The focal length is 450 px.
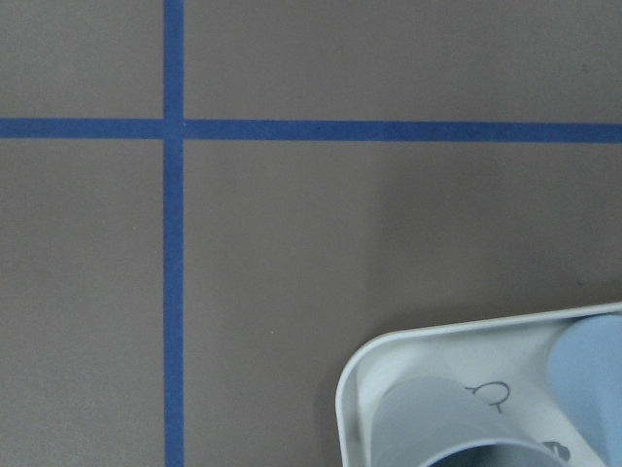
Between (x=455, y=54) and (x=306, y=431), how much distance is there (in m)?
0.20

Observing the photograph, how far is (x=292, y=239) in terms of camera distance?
0.23m

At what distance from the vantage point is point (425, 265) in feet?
0.75

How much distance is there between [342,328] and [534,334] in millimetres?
97

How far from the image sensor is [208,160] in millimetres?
224

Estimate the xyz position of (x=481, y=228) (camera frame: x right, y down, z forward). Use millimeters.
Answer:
(86, -4, 229)

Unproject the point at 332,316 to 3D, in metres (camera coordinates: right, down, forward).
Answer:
(0.011, 0.041, 0.230)

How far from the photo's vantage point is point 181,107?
0.22 metres

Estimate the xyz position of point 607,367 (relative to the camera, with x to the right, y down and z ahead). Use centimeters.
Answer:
(12.1, 5.3, 18.3)

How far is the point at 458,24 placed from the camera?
0.730ft

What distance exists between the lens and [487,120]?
225 mm

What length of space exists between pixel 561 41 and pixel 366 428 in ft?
0.71

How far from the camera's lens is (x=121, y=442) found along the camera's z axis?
0.23 m

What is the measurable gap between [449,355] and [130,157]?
0.616 feet

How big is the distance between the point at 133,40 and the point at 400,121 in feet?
0.45

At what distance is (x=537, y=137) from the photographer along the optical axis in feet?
0.74

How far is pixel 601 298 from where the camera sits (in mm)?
232

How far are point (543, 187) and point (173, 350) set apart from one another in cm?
20.5
